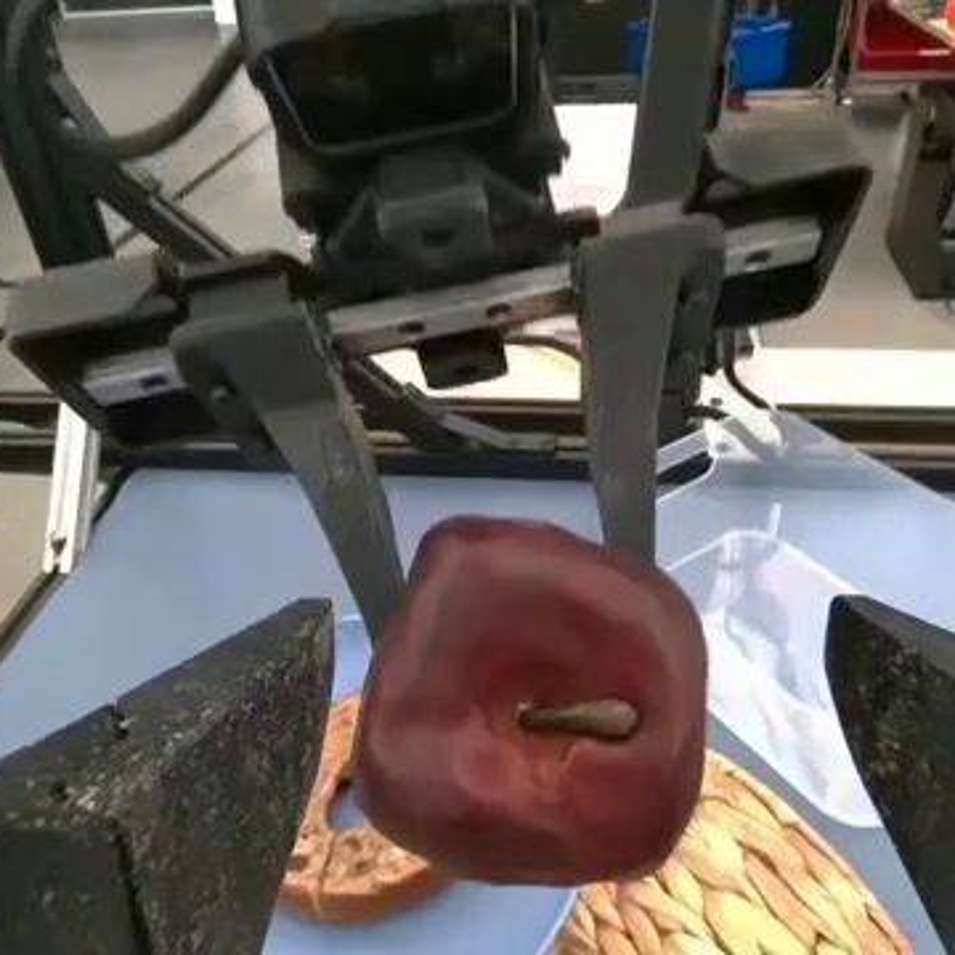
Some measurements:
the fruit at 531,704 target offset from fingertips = 0.005 m to the left, then 0.021 m down, then 0.013 m forward
